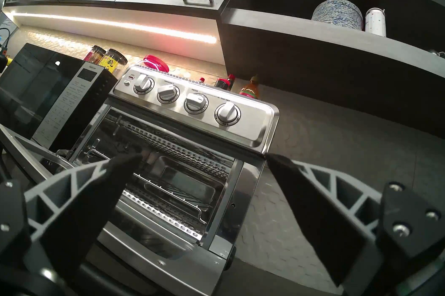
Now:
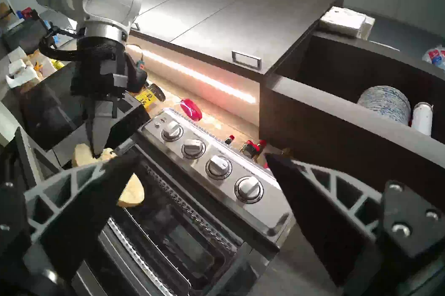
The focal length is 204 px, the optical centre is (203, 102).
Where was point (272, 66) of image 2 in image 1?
[223, 0]
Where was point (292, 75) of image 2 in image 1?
[245, 5]
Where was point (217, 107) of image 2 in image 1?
[180, 56]
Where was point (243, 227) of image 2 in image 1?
[230, 147]
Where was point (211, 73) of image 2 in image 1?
[166, 22]
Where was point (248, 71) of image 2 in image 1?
[202, 10]
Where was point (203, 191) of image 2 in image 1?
[187, 128]
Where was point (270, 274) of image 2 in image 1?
[265, 188]
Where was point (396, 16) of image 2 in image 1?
out of view
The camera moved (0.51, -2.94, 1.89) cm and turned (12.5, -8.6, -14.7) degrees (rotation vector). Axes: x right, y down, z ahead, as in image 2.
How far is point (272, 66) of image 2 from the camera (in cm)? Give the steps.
Same point in image 1: (223, 0)
Lens distortion: small
Corrected for the turn = (223, 0) rotated by (-12.5, 8.6, 14.7) degrees = (271, 60)
Parallax in y = 60 - 66 = -6 px, too small to triangulate
Estimated depth ≈ 62.7 cm
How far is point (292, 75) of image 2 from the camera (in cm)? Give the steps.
Same point in image 1: (245, 5)
Lens distortion: small
Corrected for the turn = (245, 5) rotated by (-12.5, 8.6, 14.7) degrees = (291, 68)
Parallax in y = 68 - 75 = -7 px, too small to triangulate
Estimated depth ≈ 78.7 cm
